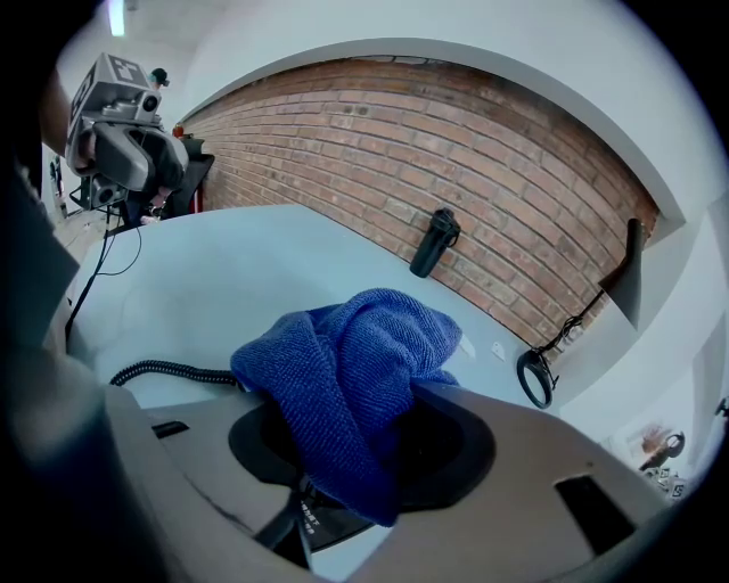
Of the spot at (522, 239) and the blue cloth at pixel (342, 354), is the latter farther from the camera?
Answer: no
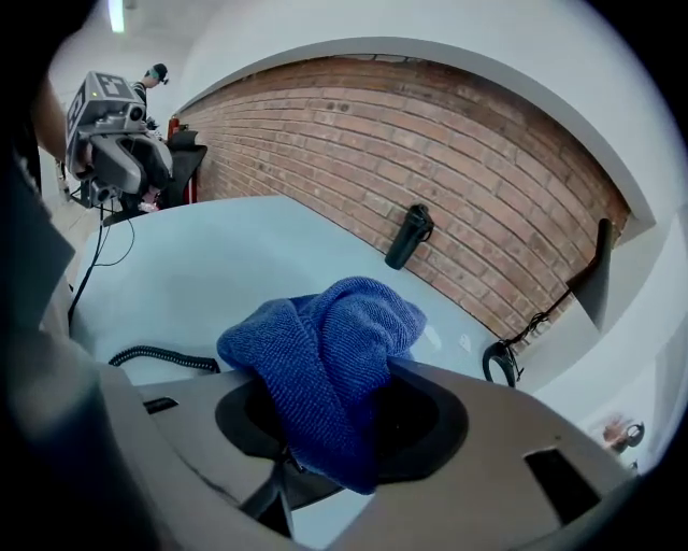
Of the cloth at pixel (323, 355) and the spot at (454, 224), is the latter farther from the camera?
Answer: yes
